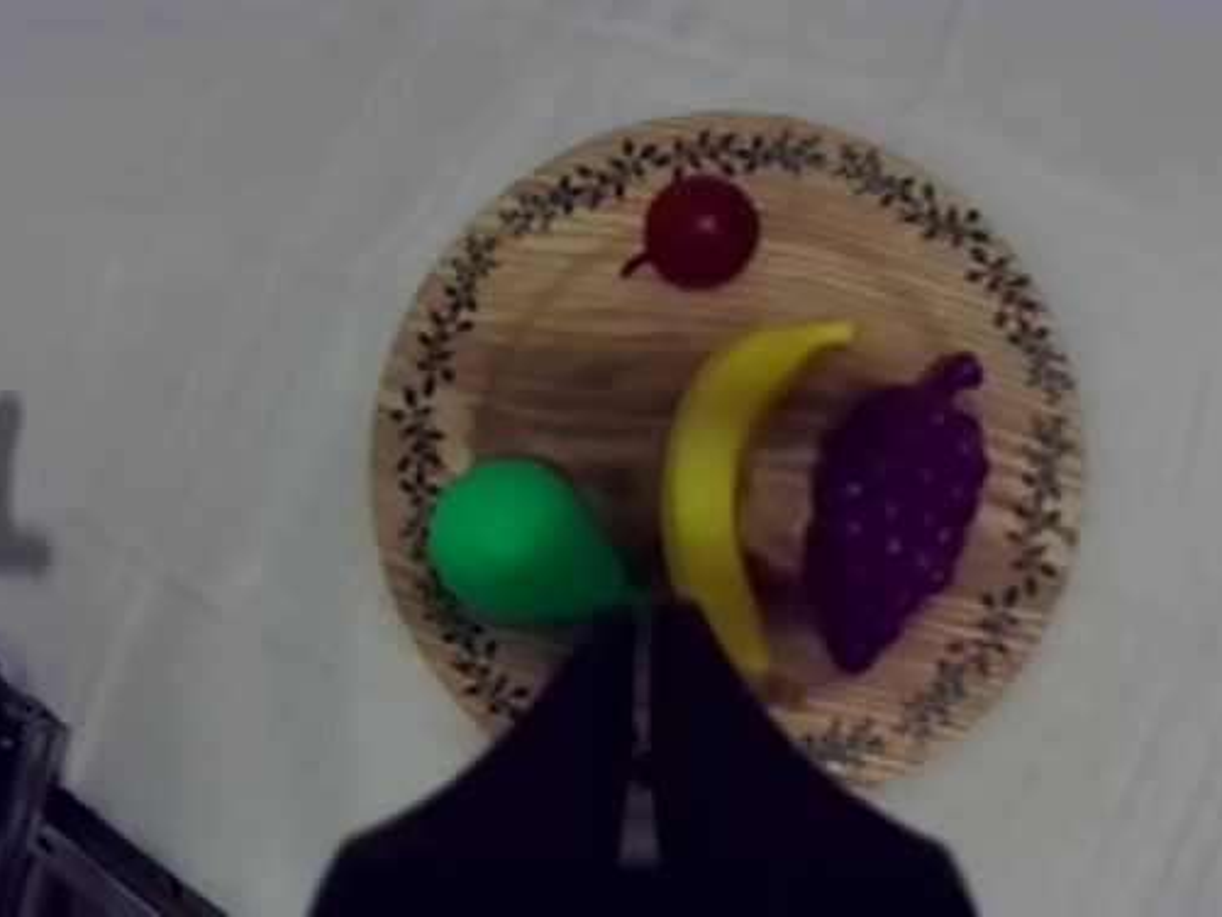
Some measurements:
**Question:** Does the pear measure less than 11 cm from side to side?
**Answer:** Yes

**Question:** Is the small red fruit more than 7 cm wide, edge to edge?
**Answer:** No

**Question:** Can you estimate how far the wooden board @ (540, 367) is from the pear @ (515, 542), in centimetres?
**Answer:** 9.4 cm

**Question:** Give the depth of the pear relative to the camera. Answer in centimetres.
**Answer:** 34.7 cm

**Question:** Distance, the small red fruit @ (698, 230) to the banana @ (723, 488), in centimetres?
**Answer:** 10.3 cm

